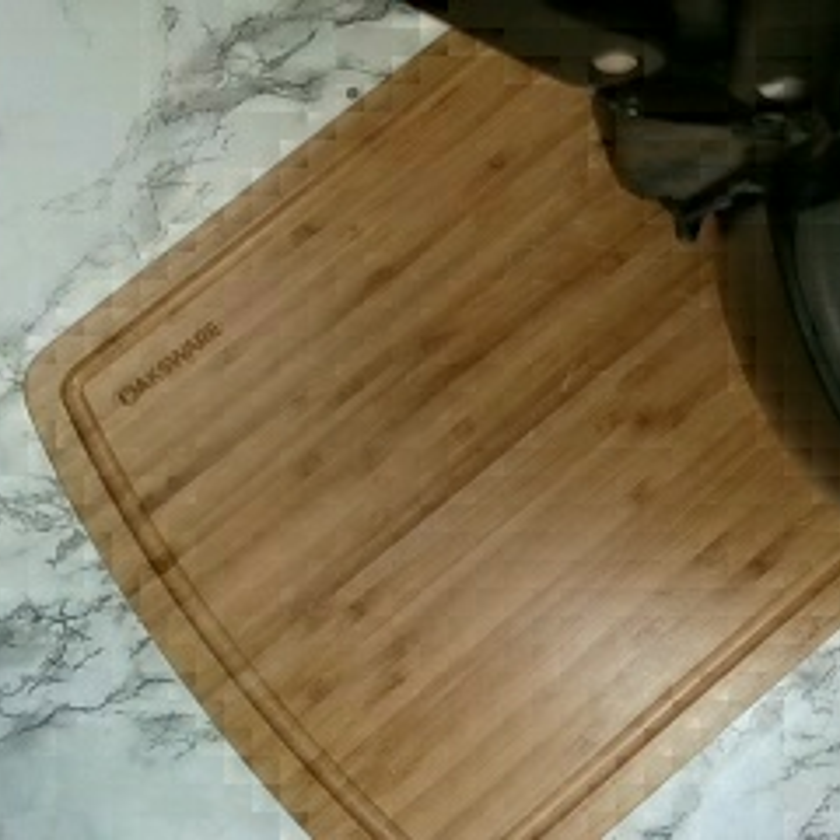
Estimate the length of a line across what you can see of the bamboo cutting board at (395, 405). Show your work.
Actual size ≈ 29.7 cm
Opposite edges: (236, 203), (678, 764)
Size in pixels = √((678 − 236)² + (764 − 203)²) = 714 px
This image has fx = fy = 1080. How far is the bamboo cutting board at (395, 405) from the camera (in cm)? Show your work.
Depth = focal length × actual size / size in pixels = 1080 × 29.7 / 714 = 44.9 cm
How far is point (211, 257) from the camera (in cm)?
46.7
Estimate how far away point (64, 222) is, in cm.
48.3
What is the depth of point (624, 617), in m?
0.420
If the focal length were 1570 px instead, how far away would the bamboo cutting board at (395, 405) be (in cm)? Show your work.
Depth = focal length × actual size / size in pixels = 1570 × 29.7 / 714 = 65.3 cm
